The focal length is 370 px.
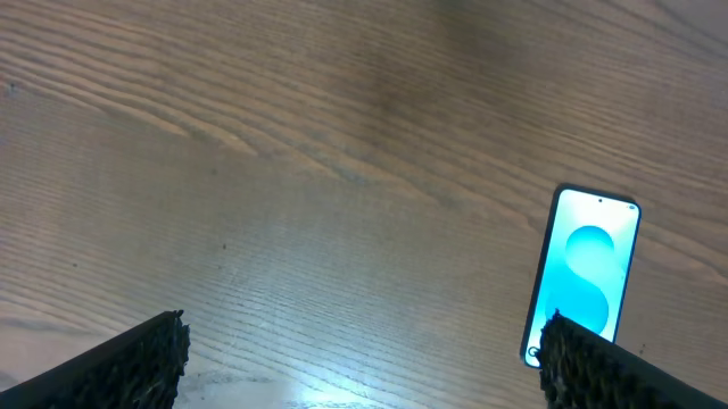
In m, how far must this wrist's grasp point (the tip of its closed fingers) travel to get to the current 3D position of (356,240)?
0.222

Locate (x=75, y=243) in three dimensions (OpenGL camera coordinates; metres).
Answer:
(-0.246, -0.033, -0.308)

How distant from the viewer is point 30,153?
308 mm

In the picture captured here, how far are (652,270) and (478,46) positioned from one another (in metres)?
0.253

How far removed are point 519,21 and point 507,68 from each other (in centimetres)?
4.5

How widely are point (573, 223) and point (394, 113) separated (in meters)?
0.181

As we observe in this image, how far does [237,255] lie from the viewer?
1.026 feet

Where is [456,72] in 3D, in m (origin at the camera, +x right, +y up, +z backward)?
(0.078, 0.117, -0.323)

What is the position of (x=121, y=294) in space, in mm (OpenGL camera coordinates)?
(-208, -76, -309)

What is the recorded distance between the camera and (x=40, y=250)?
30.7 cm

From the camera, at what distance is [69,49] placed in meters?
0.311

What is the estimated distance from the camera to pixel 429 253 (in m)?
0.319

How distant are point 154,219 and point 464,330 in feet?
0.923

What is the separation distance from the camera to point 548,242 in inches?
12.48

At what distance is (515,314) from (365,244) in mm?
144

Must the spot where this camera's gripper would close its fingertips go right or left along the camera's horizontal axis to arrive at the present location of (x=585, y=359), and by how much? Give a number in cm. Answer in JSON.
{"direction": "right", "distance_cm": 4.8}

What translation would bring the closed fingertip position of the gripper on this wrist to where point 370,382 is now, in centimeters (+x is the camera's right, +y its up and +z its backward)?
(0.4, -11.8, -22.0)

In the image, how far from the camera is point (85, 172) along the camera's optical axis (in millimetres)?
309

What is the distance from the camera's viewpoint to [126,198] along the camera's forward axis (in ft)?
1.018

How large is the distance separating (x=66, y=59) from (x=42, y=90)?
1.29 inches

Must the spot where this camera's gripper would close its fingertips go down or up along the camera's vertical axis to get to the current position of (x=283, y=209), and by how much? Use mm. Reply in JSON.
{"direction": "up", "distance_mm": 30}

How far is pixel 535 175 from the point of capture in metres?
0.323
